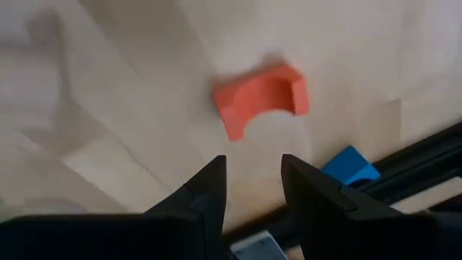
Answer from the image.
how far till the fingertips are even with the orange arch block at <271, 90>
Roughly 8.2 cm.
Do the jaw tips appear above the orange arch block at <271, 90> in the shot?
No.
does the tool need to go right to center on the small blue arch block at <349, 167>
Yes.
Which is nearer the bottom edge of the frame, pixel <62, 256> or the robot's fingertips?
Pixel <62, 256>.
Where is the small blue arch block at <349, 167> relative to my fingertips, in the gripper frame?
11.3 cm to the right / 6.7 cm down / 12.2 cm forward.
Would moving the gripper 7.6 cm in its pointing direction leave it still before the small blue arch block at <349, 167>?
Yes.
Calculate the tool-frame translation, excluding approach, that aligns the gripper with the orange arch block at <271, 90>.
2.0 cm to the right / 2.1 cm up.
